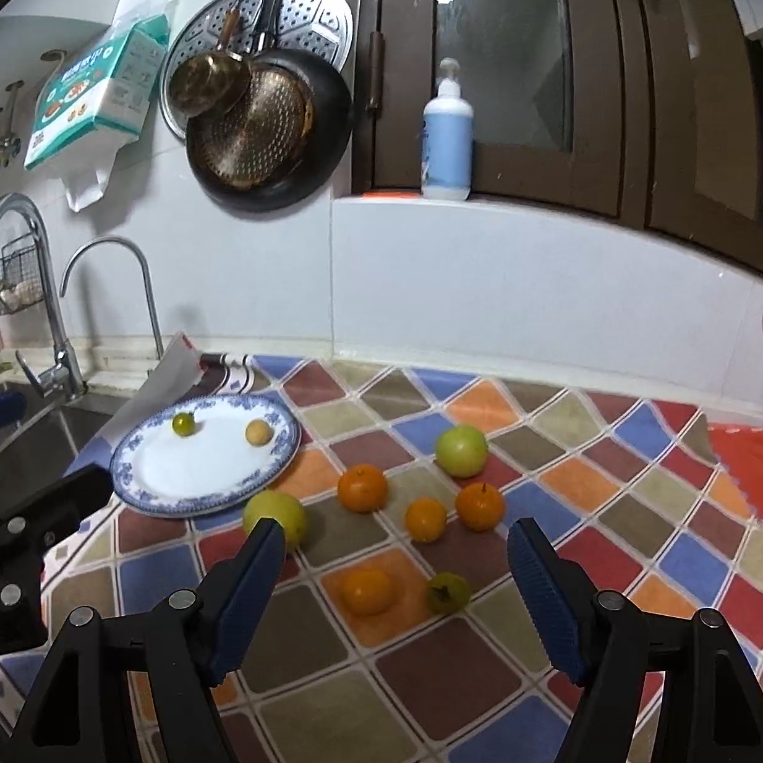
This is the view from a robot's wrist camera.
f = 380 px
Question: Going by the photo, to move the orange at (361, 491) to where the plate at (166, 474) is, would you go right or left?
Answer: left

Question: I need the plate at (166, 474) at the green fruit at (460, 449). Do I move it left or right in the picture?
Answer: right

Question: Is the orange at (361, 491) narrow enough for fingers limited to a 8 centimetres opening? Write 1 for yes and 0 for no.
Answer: 1

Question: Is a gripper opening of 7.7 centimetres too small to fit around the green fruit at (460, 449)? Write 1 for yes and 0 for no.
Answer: 0

